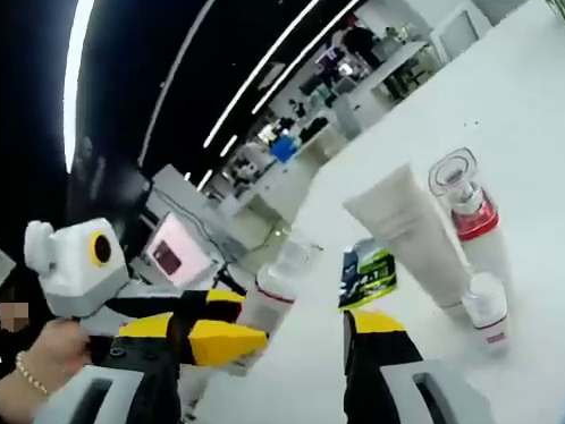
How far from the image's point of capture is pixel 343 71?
390.7 centimetres

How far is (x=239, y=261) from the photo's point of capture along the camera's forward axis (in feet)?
12.339

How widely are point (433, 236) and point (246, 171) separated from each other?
15.970ft

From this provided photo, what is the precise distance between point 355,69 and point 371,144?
385.3 centimetres

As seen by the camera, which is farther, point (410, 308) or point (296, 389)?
point (296, 389)

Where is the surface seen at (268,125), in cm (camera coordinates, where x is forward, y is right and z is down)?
(499.5, -28.7, -188.8)

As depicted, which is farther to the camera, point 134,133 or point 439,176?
point 134,133

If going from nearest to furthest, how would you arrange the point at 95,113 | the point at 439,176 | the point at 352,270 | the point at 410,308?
the point at 439,176 → the point at 410,308 → the point at 352,270 → the point at 95,113

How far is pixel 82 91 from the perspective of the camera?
1.517 meters

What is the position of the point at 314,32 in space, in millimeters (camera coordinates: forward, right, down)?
(3721, 721, -3500)

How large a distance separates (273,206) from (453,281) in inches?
123.70

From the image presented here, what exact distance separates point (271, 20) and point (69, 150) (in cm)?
361.5

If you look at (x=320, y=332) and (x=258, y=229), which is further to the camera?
(x=258, y=229)

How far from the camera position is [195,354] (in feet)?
0.405

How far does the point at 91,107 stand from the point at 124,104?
1.685 feet

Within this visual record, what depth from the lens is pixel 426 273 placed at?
0.574 feet

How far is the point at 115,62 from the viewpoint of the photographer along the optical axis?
64.28 inches

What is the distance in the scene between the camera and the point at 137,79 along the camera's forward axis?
6.958 ft

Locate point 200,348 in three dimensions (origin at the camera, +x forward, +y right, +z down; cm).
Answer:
(12.4, -4.9, 8.4)

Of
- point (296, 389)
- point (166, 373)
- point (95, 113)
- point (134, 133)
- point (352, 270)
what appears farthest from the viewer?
point (134, 133)

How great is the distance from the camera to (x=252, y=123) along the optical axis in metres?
5.024

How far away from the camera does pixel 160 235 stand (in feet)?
2.593

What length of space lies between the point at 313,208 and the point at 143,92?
280.4 cm
